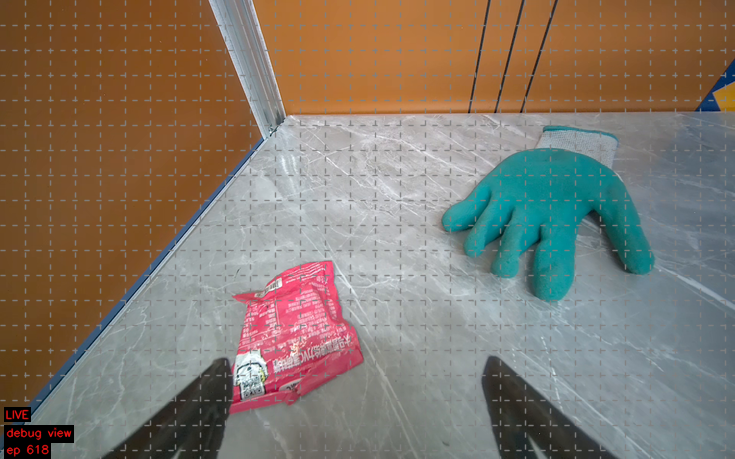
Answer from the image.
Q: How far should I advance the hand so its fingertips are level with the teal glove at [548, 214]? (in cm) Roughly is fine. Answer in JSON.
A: {"value_cm": 12}
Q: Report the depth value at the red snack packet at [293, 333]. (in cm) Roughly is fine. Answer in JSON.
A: {"value_cm": 17}
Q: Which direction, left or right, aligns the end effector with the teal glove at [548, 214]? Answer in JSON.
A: {"value": "right"}
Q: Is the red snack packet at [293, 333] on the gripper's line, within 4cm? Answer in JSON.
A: {"value": false}
